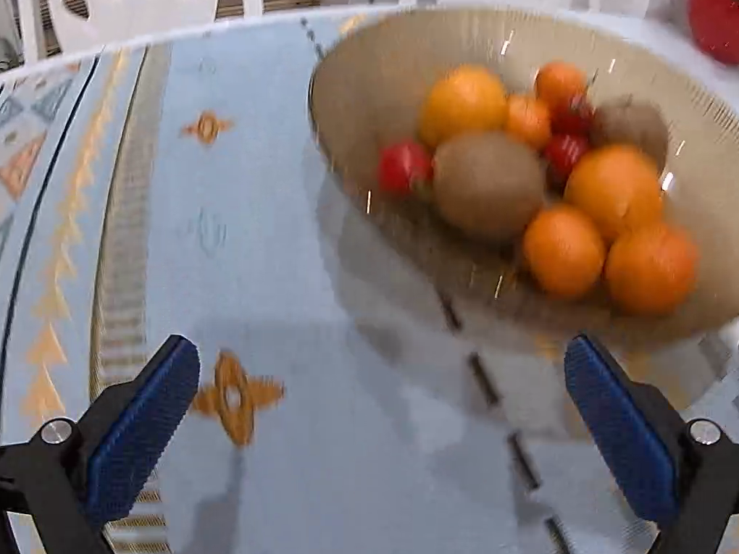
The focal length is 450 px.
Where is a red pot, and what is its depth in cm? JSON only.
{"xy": [730, 28], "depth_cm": 47.1}
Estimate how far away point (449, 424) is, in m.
0.167
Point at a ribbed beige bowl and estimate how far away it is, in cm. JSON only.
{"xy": [368, 90], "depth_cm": 25.7}
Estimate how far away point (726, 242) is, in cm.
19.4
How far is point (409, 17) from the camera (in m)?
0.280
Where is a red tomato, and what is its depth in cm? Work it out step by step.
Position in the image: (404, 166)
Opposite edges: (378, 168), (432, 168)
Apparent size = 432 - 378 = 54 px
True size ≈ 2.7 cm
Depth = focal length × true size / apparent size = 450 × 2.7 / 54 = 22.5 cm
